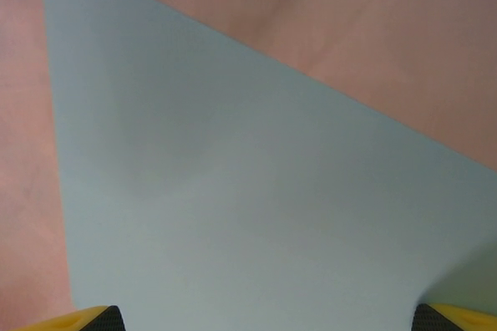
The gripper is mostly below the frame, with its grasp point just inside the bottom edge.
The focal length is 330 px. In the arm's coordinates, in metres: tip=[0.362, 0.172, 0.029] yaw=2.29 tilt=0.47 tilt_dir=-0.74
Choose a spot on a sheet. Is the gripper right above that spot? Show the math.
Sheet: pixel (276, 221)
Spot straight below the gripper: (295, 277)
Error right in the image ≈ -0.006 m
Error up in the image ≈ 0.020 m
Image right, in the arm's axes = (cos(yaw), sin(yaw)) = (cos(2.29), sin(2.29)) = (-0.659, 0.752)
Image up, in the arm's axes = (-sin(yaw), cos(yaw)) = (-0.752, -0.659)
Move = error right × image right + error up × image up = -0.006 × (-0.659, 0.752) + 0.020 × (-0.752, -0.659) = (-0.011, -0.018) m
Goal = tip + move = (0.362, 0.172) + (-0.011, -0.018) = (0.351, 0.154) m
Length of the move = √((-0.011)² + (-0.018)²) = 0.021 m
Lined up (within 0.02 m)? 0.021 ≥ 0.02, so no
